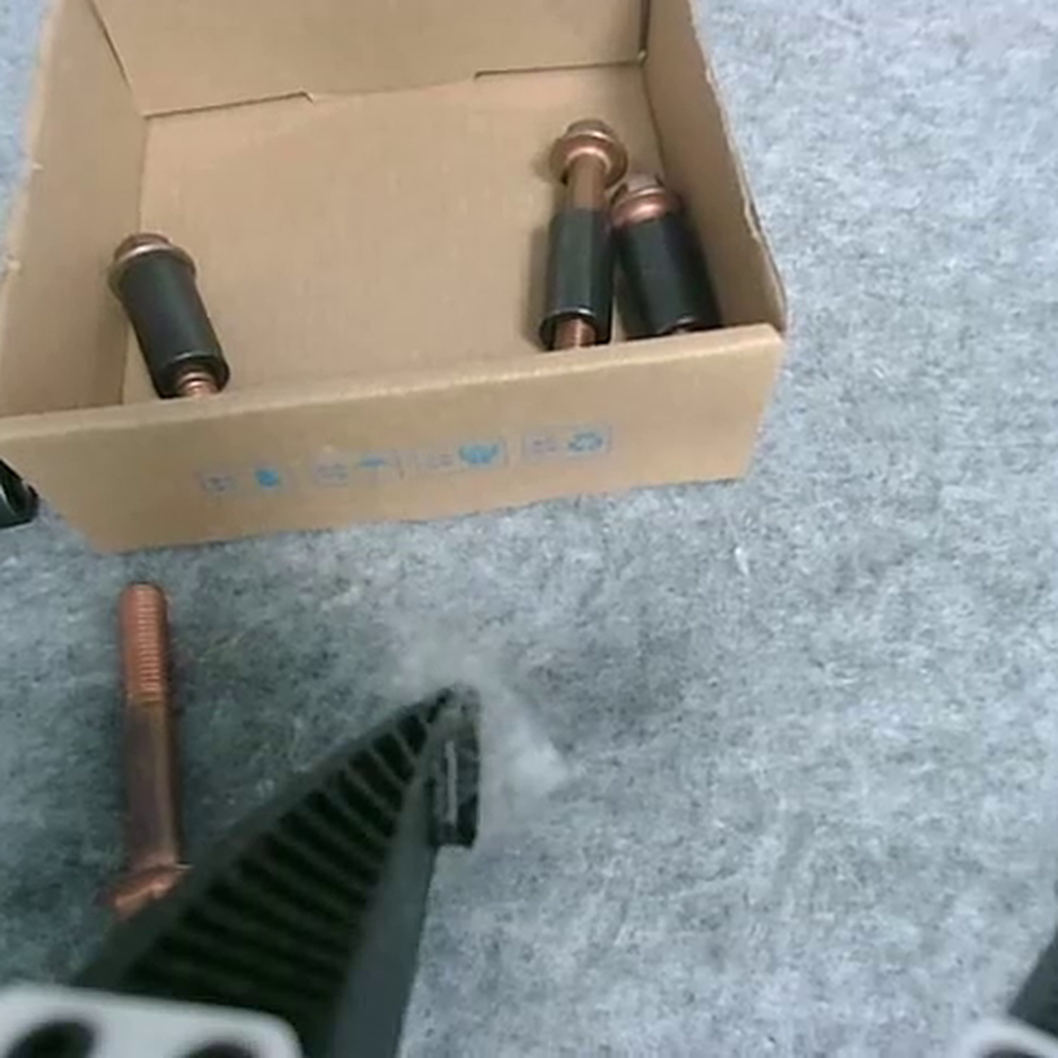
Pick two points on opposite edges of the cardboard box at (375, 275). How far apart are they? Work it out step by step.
Physical span ~ 15.9 cm
Endpoints: (3, 275), (774, 275)
Span in the image = 774 - 3 = 771 px
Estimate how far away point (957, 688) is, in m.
0.209
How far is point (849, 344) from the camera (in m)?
0.252
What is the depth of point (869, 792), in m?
0.199
